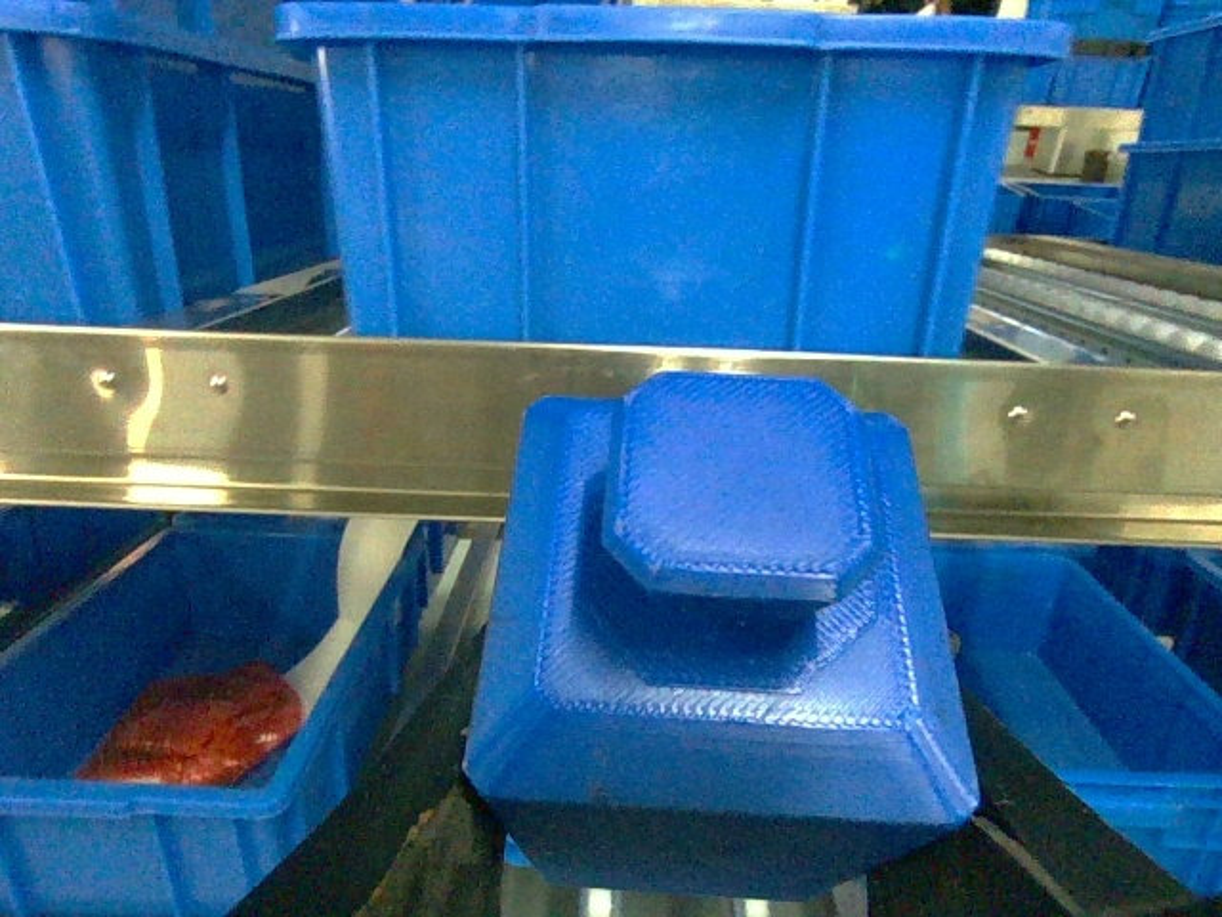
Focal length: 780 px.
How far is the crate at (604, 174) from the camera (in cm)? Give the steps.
Actual size ~ 30.4 cm
Edges: (331, 165), (992, 187)
Size in the image = sqrt((992 - 331)**2 + (187 - 165)**2) = 661 px
Distance = focal length * actual size / size in the image = 780 * 30.4 / 661 = 35.9 cm
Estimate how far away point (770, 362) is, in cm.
37.2
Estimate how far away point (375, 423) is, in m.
0.39
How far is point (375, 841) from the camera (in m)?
0.06
